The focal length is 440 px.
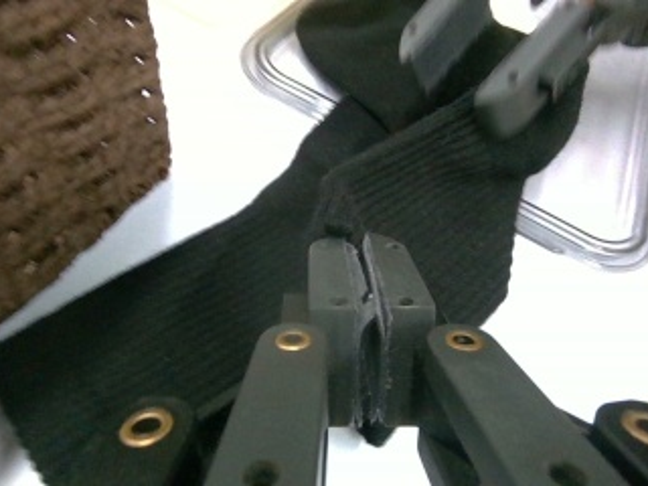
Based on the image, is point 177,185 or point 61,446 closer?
point 61,446

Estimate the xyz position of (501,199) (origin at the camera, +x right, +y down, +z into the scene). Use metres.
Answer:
(0.065, -0.016, 0.163)

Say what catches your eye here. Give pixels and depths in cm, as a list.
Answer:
- wicker basket (5, 183): 10.2 cm
- sock (217, 304): 12.3 cm

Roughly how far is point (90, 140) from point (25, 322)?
5.7 cm

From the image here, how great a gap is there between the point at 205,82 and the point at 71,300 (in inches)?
4.35

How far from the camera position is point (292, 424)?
53 millimetres

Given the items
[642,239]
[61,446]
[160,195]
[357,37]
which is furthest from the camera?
[357,37]

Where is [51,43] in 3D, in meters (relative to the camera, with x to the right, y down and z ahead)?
(-0.059, -0.043, 0.092)

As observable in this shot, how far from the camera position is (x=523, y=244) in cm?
17.5

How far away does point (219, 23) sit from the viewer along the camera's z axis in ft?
0.697

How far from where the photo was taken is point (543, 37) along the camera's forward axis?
142 millimetres

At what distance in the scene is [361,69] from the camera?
0.200m

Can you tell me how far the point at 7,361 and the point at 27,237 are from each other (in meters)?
0.035

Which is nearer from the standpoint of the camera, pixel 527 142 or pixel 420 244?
pixel 420 244

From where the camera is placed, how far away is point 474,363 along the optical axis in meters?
0.065

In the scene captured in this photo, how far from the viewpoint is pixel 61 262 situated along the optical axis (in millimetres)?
130

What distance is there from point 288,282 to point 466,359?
0.250 feet

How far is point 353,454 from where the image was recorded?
0.406 feet
